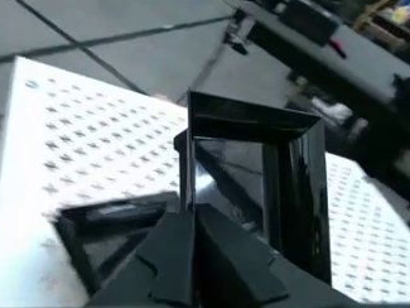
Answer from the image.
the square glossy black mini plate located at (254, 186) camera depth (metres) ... 0.136
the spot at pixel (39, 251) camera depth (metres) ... 0.151
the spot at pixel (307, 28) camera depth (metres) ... 0.838
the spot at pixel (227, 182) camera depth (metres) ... 0.133
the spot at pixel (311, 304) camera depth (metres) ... 0.060
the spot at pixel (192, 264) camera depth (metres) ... 0.079
